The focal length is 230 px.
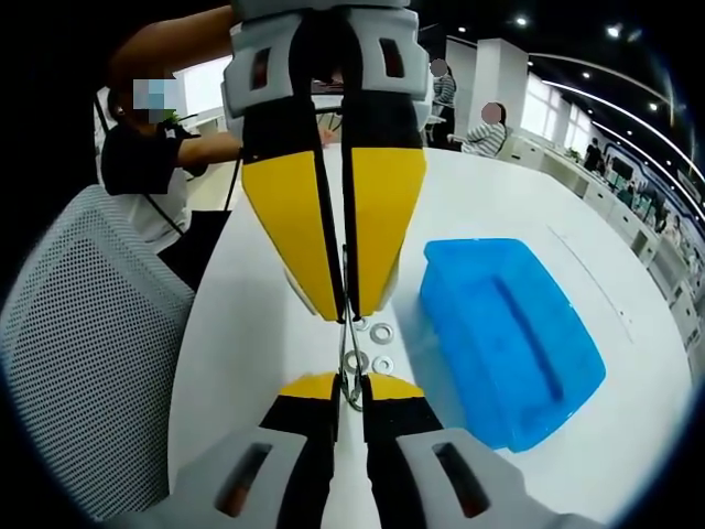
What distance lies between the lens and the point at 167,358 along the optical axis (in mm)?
154

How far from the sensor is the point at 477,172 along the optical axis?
0.516m

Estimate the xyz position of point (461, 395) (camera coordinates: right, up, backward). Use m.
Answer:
(0.077, -0.090, -0.137)

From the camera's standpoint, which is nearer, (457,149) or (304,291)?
(304,291)

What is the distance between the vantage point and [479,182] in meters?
0.458

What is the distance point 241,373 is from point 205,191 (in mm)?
2623

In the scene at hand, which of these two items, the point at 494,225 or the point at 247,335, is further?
the point at 494,225

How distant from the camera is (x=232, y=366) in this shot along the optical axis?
0.488 ft

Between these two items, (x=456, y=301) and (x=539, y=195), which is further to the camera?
(x=539, y=195)

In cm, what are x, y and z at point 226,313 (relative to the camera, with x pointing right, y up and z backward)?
(-11.4, -4.0, -18.3)

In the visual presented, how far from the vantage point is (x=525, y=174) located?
622 mm

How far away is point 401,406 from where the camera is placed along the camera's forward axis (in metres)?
0.074

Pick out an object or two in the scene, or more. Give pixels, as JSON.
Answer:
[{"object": "thin metal tweezers", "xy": [351, 370]}]

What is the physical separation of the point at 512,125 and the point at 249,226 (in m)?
4.683

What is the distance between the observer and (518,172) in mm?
616

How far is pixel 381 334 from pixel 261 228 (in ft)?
0.658

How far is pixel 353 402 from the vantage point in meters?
0.135

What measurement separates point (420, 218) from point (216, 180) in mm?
2781
